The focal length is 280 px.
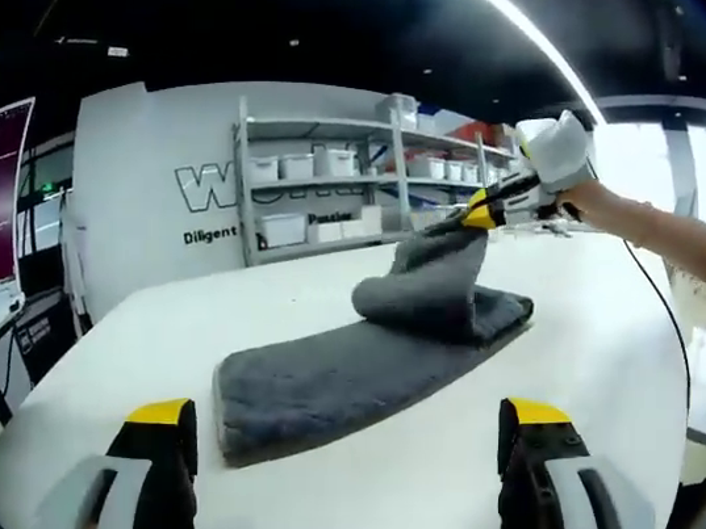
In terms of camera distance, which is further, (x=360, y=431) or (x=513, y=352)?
(x=513, y=352)

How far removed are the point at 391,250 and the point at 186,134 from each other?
238.8 cm

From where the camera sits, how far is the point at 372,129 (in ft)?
8.645

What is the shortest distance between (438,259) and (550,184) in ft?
0.578

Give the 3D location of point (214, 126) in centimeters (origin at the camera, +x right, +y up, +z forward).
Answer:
(-135.5, 139.9, 229.1)

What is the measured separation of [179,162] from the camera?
2.154m

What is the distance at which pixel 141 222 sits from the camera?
199.7 cm

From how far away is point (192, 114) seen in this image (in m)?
2.145

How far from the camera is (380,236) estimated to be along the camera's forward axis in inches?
106.36

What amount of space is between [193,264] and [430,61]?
11.159 feet

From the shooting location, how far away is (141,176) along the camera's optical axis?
6.378 ft

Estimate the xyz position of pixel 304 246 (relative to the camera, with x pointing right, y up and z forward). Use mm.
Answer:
(-415, 160, 2366)

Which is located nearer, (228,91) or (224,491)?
(224,491)

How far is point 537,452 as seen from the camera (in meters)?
0.060

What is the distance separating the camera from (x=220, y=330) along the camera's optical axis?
39.4 cm

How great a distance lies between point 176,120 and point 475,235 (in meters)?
2.906

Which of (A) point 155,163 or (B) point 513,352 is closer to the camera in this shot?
(B) point 513,352
